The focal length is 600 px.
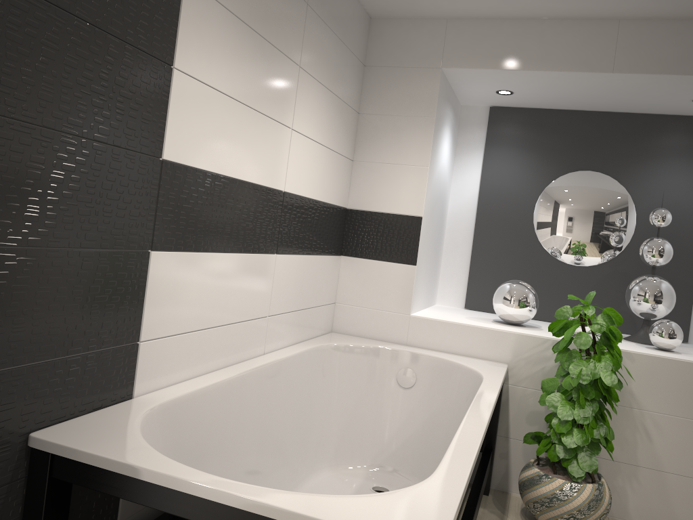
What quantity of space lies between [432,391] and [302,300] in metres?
0.84

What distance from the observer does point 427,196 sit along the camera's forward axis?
3.43 meters

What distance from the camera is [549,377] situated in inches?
123

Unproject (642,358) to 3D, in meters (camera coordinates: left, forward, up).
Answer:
(-1.48, 3.00, -0.59)

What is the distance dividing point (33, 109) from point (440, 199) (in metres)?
2.82

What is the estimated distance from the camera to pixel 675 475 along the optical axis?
9.64 feet

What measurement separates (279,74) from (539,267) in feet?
7.54

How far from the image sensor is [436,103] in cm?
337

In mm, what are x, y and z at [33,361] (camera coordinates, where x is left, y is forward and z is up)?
(752, 1442, -291)

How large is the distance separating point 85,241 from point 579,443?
225 centimetres

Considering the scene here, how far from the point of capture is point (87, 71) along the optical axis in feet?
4.90

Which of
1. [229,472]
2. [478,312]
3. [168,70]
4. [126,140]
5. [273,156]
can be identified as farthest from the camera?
[478,312]

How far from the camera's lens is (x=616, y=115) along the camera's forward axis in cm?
383

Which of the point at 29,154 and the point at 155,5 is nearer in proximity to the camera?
the point at 29,154

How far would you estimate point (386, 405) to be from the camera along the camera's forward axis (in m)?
3.21

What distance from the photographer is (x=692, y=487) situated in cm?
291

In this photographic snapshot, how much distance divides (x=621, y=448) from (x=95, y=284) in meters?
2.66

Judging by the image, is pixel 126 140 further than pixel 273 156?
No

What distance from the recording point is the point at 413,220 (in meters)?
3.39

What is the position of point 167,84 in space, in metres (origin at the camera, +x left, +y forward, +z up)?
(0.54, 1.80, 0.47)

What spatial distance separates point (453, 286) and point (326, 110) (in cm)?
171

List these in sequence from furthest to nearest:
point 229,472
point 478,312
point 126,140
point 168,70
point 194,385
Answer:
point 478,312 > point 229,472 > point 194,385 > point 168,70 > point 126,140

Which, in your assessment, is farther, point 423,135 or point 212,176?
point 423,135
